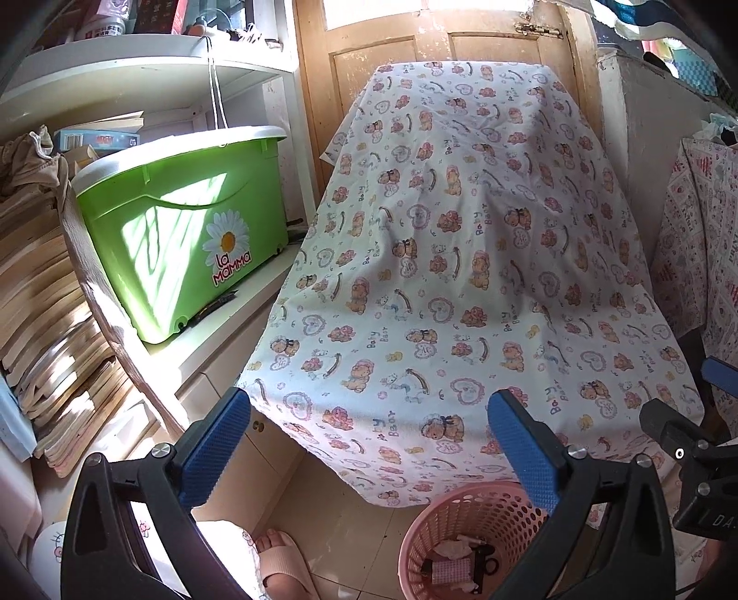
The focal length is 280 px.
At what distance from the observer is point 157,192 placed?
0.273 metres

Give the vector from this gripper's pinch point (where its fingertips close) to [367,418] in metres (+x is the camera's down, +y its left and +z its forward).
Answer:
(0.066, 0.000, 0.113)

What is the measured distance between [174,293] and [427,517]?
1.593ft

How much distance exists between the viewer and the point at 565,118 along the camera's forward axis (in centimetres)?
33.3

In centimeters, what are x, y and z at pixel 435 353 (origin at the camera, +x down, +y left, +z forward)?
(5.0, -7.5, 30.4)

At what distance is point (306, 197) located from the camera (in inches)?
23.30

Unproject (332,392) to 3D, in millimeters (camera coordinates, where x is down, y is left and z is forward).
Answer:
(84, 35, 273)

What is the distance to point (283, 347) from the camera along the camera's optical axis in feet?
1.115

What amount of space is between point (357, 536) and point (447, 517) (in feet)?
0.739

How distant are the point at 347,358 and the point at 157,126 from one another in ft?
2.413

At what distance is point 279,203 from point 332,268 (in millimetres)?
251

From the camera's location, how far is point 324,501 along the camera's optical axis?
1.742 ft

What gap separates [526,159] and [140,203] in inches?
21.20

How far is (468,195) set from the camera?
338mm

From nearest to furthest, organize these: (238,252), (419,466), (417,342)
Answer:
1. (419,466)
2. (417,342)
3. (238,252)

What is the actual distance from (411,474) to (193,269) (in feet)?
1.386

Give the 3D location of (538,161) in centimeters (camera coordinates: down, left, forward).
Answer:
(-22.7, -26.6, 33.7)

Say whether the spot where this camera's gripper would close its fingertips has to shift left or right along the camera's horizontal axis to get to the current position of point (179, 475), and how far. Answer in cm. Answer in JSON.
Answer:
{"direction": "left", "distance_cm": 5.0}

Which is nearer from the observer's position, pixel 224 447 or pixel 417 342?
pixel 224 447

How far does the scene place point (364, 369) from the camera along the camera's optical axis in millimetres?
298

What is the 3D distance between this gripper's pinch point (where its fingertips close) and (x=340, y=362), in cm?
18.5

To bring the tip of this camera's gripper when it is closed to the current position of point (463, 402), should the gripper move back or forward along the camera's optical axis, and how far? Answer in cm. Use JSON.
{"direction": "forward", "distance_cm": 10.8}

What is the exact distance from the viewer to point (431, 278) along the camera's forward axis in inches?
14.56

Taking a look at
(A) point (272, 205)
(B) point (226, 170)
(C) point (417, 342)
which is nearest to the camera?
(C) point (417, 342)

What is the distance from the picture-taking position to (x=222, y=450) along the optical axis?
0.075 metres

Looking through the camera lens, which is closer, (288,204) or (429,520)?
(429,520)

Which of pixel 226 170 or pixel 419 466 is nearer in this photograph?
pixel 419 466
